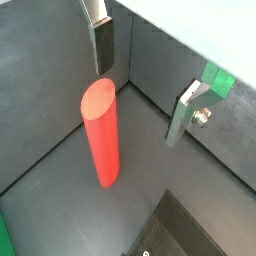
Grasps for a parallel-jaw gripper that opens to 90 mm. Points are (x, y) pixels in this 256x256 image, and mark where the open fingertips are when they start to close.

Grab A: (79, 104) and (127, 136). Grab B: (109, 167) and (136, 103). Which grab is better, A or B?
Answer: A

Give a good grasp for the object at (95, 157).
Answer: [[69, 122], [133, 117]]

